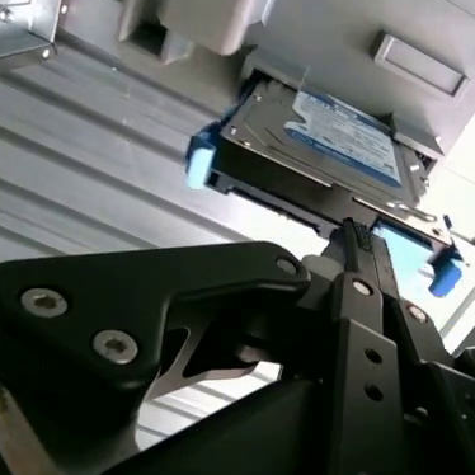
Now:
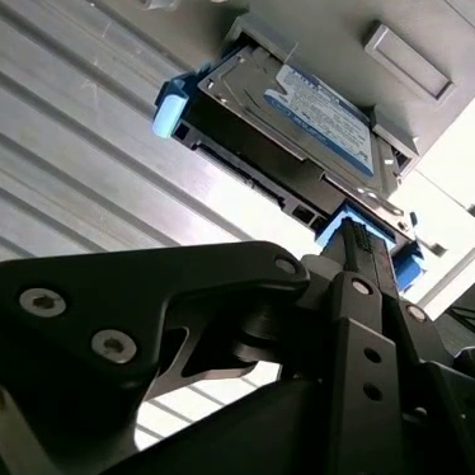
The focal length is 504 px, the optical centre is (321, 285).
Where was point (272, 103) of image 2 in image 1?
[293, 135]
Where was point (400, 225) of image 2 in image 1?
[435, 231]
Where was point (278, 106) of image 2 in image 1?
[299, 136]
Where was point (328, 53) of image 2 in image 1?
[339, 72]
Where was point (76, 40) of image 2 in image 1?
[104, 103]
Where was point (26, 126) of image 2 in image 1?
[71, 190]
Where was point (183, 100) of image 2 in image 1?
[211, 152]
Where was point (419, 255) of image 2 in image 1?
[458, 258]
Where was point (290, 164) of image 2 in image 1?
[319, 192]
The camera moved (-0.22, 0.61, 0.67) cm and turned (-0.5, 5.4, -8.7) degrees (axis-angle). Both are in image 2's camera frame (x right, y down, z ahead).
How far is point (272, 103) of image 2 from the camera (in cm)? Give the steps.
Match in image 1: (293, 135)
Lens distortion: small
Without the rotation = (293, 135) rotated by (0.5, -5.4, 8.7) degrees = (269, 123)
Shift in y = 123 − 103 = 20 px
Pixels from centre = 123 − 285 = -162 px
Depth = (focal length × move down − pixels from centre × move ahead) ÷ shift = (504 × 0.61 − (-162) × 0.67) ÷ 20 = (307.44 − (-108.54)) ÷ 20 = 415.98 ÷ 20 = 20.8 cm
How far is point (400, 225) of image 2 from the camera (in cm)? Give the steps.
Match in image 1: (435, 231)
Lens distortion: small
Without the rotation = (435, 231) rotated by (0.5, -5.4, 8.7) degrees = (393, 242)
Shift in y = 242 − 225 = 17 px
Pixels from centre = 242 − 285 = -43 px
Depth = (focal length × move down − pixels from centre × move ahead) ÷ shift = (504 × 0.61 − (-43) × 0.67) ÷ 17 = (307.44 − (-28.81)) ÷ 17 = 336.25 ÷ 17 = 19.8 cm
